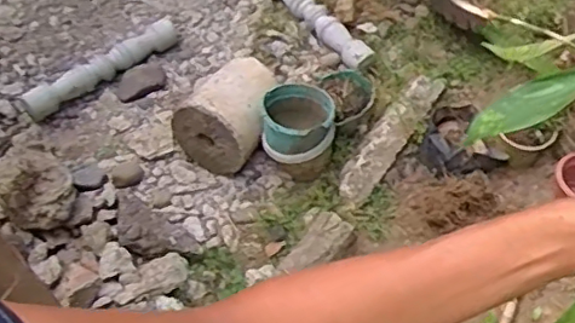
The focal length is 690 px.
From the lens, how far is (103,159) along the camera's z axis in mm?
1694

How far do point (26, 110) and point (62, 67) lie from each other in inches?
6.01

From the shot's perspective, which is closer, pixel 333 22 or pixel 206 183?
pixel 206 183

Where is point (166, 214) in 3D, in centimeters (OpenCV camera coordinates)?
(-28.2, 12.4, 160.7)

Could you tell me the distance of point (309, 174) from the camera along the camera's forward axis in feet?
5.419

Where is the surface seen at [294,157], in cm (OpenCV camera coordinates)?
(1.7, -0.8, 158.9)

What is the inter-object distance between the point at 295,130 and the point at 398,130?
0.963 ft

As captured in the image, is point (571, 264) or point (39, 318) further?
point (571, 264)

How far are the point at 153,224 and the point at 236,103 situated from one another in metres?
0.337

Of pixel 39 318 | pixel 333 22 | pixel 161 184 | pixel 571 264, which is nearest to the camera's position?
pixel 39 318

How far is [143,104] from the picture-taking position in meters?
1.786

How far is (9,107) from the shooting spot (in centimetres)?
170.5

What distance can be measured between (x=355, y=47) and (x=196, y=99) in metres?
0.507

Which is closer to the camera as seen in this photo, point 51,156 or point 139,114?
point 51,156

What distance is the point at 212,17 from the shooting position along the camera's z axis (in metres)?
1.959

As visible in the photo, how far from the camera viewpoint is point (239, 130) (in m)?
1.556

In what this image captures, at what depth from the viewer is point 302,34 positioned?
1962mm

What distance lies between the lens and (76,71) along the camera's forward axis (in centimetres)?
176.1

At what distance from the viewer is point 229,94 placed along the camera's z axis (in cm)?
155.9

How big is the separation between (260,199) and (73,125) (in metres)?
0.515

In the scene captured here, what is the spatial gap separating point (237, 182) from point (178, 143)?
0.174m

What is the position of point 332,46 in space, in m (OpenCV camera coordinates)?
(0.124, -0.319, 1.914)

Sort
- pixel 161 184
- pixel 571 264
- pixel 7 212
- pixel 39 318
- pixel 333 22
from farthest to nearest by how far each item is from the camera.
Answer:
pixel 333 22
pixel 161 184
pixel 7 212
pixel 571 264
pixel 39 318
